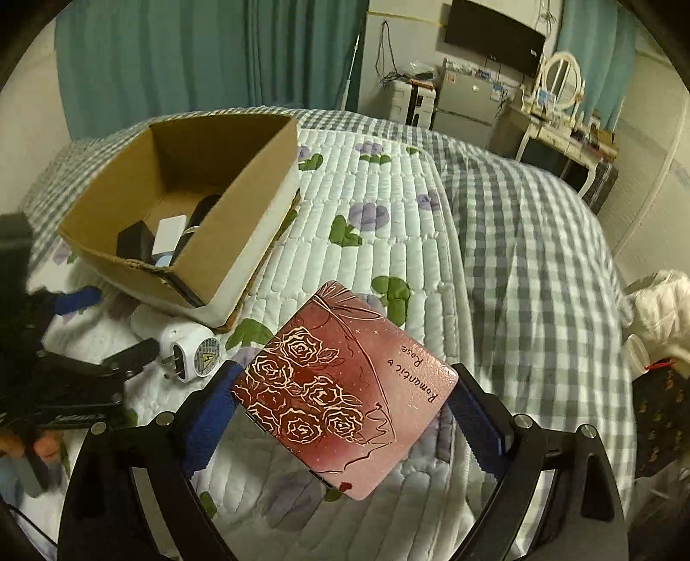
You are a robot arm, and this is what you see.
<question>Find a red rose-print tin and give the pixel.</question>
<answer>(345, 393)</answer>
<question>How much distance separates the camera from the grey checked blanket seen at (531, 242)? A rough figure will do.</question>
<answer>Its depth is about 18 cm.</answer>
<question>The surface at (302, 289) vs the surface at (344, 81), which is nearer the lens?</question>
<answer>It looks like the surface at (302, 289) is nearer.</answer>
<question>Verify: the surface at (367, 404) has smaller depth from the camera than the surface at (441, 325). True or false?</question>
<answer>True</answer>
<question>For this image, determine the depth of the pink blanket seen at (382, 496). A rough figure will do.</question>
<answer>I don't see the pink blanket anywhere in the frame.</answer>
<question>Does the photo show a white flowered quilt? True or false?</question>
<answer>True</answer>
